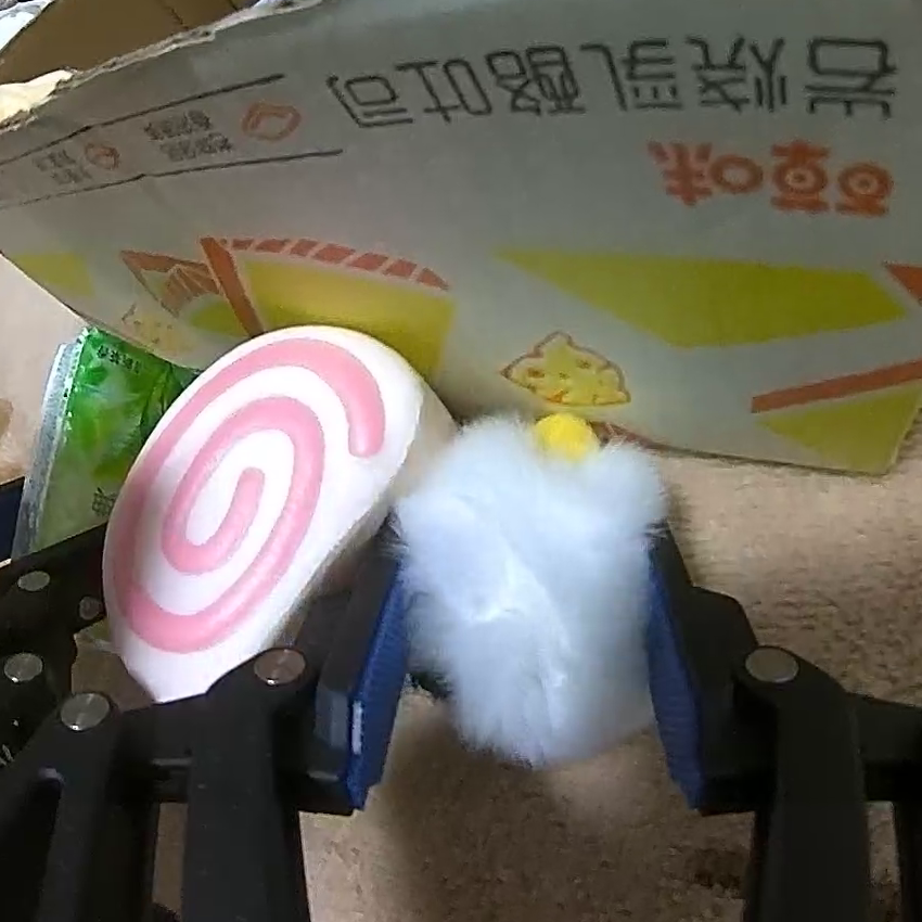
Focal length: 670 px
[request] Copying the photo's arrangement of the pink swirl-roll plush near (283, 460) and the white fluffy plush near (524, 548) onto a shelf, which side would the white fluffy plush near (524, 548) occupy, left or right?
[reply] right
[request] Making a two-panel strip of the pink swirl-roll plush near (283, 460) and the white fluffy plush near (524, 548) arranged as they are in the photo, which panel goes on the right, the pink swirl-roll plush near (283, 460) or the white fluffy plush near (524, 548)?
[reply] the white fluffy plush
